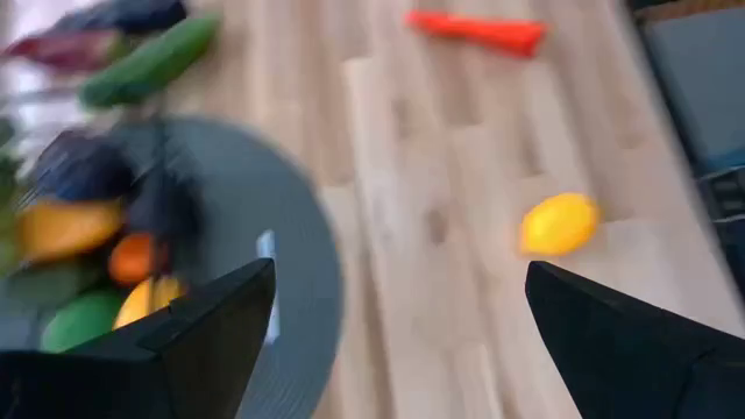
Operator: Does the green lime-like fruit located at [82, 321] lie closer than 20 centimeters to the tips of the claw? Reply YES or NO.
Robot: NO
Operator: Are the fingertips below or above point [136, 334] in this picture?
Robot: above
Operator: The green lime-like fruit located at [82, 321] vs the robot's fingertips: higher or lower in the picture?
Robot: lower
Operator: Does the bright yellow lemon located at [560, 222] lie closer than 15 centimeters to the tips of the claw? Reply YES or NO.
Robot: NO
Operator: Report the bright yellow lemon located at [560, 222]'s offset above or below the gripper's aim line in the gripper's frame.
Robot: 6.1 centimeters down
